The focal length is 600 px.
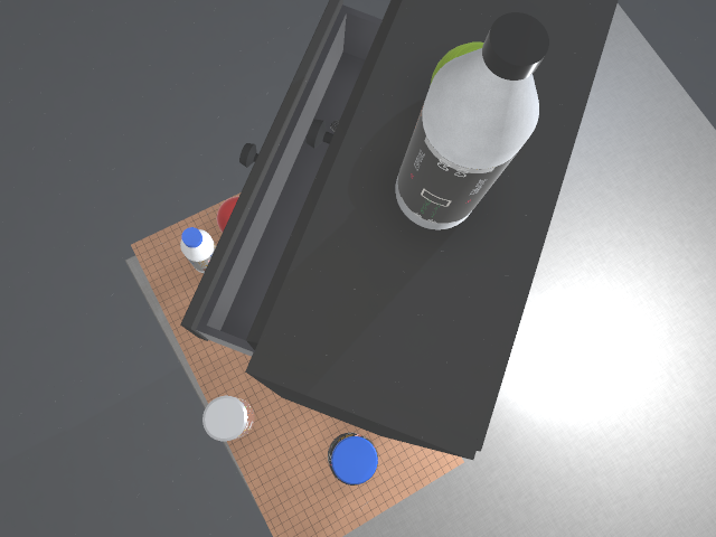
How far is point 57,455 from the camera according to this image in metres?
1.74

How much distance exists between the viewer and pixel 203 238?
3.114ft

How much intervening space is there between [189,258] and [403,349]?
1.989 ft

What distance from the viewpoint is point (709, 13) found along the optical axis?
2.30 metres

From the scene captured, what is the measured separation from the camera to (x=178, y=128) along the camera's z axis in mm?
2018

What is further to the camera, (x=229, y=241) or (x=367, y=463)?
(x=367, y=463)

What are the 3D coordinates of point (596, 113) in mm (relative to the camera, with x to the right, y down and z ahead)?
(479, -311, 1198)

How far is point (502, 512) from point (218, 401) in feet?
1.67

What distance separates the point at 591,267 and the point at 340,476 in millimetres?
603

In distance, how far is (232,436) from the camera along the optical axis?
879 millimetres

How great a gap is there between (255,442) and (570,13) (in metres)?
0.78

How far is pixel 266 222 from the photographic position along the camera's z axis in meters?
0.70

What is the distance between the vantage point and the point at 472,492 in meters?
1.00

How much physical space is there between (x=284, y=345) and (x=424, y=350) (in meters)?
0.11

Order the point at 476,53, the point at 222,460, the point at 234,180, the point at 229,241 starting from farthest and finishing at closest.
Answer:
the point at 234,180 → the point at 222,460 → the point at 229,241 → the point at 476,53

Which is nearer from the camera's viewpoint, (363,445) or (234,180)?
(363,445)

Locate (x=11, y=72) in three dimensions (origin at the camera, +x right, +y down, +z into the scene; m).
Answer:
(-1.171, -0.664, 2.021)

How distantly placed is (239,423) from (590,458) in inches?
23.72

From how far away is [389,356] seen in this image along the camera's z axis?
0.45m

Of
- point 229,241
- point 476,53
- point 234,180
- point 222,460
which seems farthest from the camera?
point 234,180

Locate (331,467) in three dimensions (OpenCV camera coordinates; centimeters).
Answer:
(-3.9, 29.8, 89.7)

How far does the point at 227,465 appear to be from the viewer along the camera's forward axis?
69.70 inches

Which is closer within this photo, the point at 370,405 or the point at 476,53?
the point at 476,53
